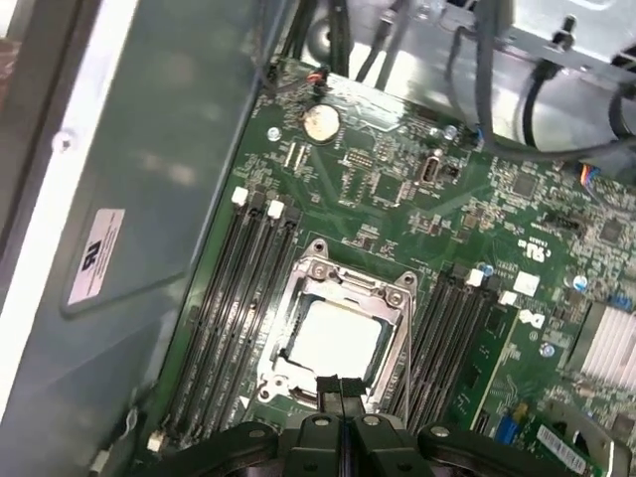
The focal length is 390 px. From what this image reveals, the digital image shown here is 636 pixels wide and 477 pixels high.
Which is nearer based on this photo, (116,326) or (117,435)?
(116,326)

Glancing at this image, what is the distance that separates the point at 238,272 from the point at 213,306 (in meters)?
0.026

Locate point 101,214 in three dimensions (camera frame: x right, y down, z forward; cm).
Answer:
(-6.5, -0.9, 11.7)

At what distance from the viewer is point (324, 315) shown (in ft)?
0.748

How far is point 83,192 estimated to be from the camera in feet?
0.342

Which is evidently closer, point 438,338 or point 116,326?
point 116,326

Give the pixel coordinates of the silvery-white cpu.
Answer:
(334, 342)

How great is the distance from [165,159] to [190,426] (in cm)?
17.0

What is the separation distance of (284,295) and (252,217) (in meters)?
0.050

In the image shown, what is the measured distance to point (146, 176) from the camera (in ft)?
0.448

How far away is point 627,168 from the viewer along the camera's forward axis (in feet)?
0.790

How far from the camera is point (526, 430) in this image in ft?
0.719

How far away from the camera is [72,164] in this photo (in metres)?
0.082

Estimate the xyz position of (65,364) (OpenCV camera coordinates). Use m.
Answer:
(-0.084, 0.040, 0.129)

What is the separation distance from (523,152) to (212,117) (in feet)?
0.558

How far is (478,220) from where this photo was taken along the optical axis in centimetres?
23.3

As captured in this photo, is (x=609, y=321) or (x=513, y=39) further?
(x=609, y=321)

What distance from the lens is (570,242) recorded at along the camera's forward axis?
233 mm
